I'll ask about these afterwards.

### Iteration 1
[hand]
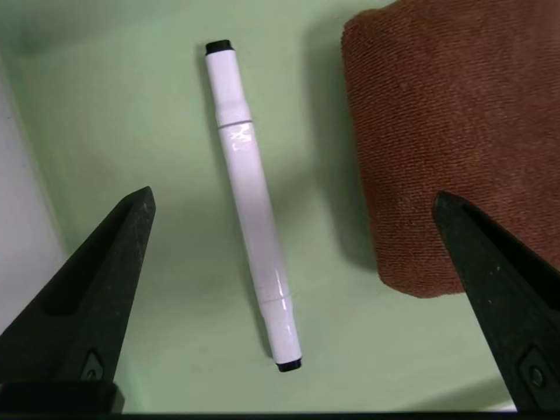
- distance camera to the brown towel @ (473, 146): 13.7 centimetres

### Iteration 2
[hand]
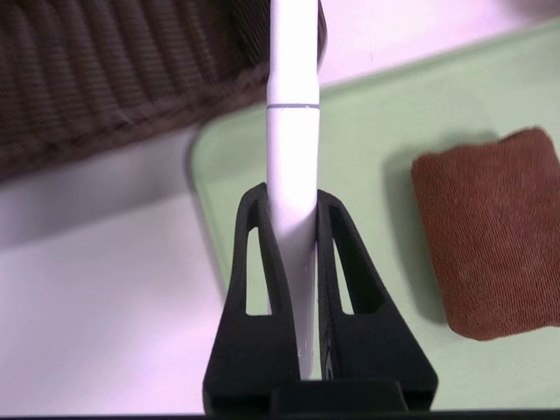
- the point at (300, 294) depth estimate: 12.9 centimetres
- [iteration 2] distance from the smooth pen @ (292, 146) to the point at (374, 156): 17.7 centimetres
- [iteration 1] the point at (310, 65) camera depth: 18.2 centimetres

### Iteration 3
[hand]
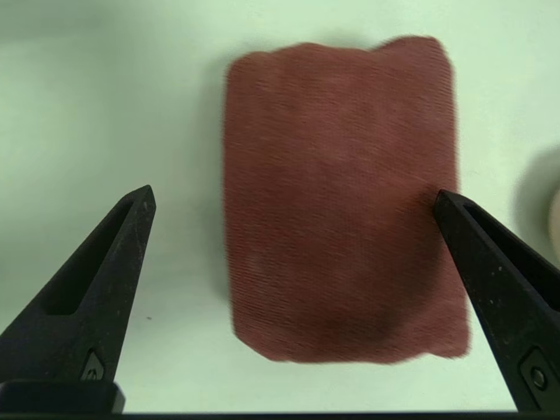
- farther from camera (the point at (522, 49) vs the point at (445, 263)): The point at (522, 49)
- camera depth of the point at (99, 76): 17.6 centimetres
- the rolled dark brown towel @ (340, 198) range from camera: 12.9 centimetres

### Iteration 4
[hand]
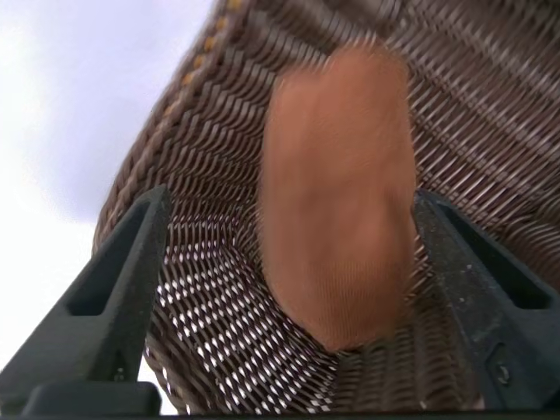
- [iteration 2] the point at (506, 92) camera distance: 29.0 centimetres
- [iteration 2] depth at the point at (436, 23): 30.0 centimetres
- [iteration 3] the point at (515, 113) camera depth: 18.4 centimetres
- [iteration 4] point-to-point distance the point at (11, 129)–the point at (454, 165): 24.8 centimetres
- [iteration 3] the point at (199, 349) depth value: 18.6 centimetres
